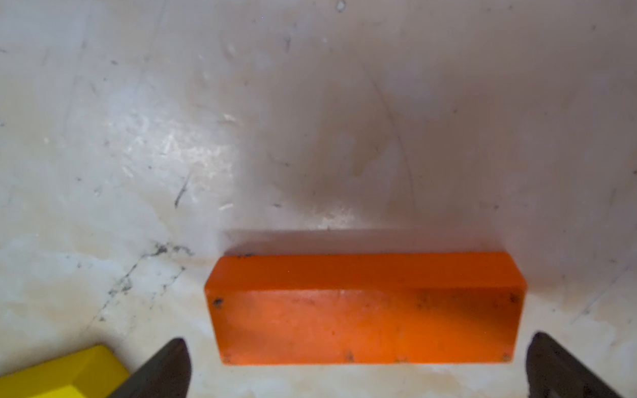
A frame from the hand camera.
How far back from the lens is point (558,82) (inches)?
3.2
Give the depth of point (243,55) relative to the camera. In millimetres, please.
85
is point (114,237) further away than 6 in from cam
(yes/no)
No.
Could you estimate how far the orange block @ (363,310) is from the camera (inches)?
3.9
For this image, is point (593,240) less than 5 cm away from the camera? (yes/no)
No.
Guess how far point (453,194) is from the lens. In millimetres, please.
97
